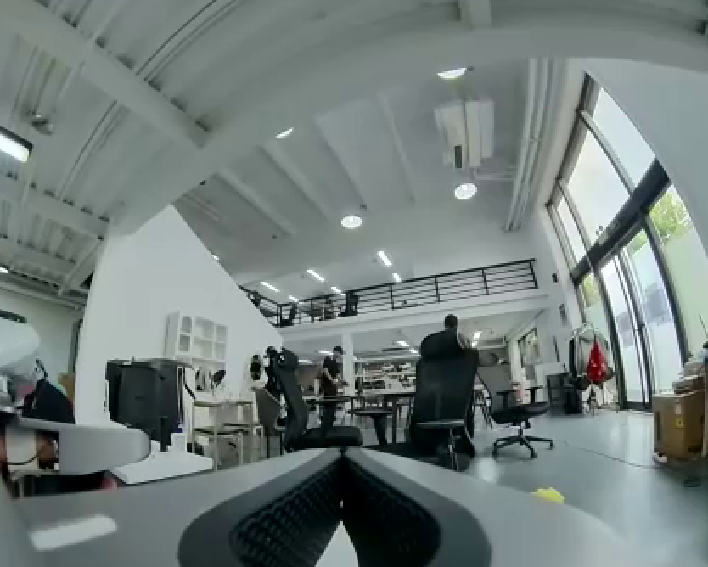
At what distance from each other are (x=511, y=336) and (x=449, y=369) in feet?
19.832

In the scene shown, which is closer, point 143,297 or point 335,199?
point 143,297

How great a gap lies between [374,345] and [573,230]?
545.9cm

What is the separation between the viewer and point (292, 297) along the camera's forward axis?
8.286 meters

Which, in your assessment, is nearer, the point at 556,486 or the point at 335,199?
the point at 556,486

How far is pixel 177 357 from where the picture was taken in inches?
117.26

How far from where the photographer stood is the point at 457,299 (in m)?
5.991

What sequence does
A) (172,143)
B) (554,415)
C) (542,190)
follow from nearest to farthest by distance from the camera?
(172,143) → (554,415) → (542,190)

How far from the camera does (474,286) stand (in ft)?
19.861

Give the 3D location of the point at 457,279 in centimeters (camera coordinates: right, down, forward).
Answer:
(260.6, -14.8, 627.0)

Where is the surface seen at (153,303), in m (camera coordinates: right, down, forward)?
(-2.707, 0.184, 2.923)

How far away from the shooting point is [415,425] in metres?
1.398

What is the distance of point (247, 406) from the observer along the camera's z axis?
8.536 feet

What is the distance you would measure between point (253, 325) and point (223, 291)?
3.220ft

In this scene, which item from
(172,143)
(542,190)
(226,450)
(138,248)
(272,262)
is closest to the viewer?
(172,143)

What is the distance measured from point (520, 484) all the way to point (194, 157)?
11.056 ft

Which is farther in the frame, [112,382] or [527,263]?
[527,263]

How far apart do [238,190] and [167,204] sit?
4.958 m

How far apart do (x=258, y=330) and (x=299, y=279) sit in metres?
3.083

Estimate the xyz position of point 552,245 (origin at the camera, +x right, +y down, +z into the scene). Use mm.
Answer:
(4147, -921, 4688)

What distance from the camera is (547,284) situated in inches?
198.80

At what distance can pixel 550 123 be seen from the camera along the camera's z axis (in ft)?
10.782

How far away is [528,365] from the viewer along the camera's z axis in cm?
530.6
